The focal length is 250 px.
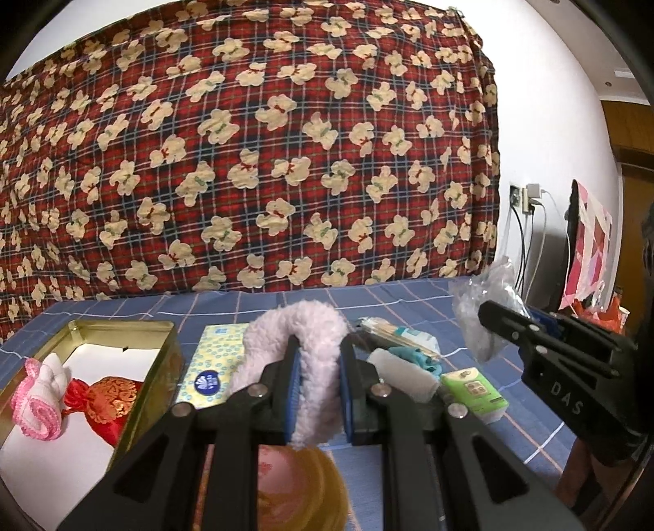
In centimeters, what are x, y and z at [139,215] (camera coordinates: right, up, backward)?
(-34.2, 12.2, -37.3)

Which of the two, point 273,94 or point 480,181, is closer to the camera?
point 273,94

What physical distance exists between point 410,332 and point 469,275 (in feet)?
1.61

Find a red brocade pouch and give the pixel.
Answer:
[104,398]

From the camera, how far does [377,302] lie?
0.47 meters

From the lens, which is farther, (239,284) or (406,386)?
(239,284)

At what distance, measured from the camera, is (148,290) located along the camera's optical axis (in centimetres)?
43.7

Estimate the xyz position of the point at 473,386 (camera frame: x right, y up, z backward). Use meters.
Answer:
(0.147, -0.103, -0.191)

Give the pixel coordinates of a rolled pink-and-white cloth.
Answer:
[39, 398]

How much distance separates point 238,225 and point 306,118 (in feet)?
0.80

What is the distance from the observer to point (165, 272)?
43.2 centimetres

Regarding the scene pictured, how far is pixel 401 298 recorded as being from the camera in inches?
18.83

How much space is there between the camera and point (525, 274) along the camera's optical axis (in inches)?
25.65

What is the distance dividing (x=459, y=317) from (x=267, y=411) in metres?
0.15

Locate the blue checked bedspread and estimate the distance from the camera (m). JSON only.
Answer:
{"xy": [409, 302], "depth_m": 0.456}

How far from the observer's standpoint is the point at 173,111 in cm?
32.7

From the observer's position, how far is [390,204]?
1.700ft

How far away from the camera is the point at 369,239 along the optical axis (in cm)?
53.3

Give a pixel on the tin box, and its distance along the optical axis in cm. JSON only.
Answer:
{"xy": [123, 327], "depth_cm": 24.5}

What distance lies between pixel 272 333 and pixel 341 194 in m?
0.42
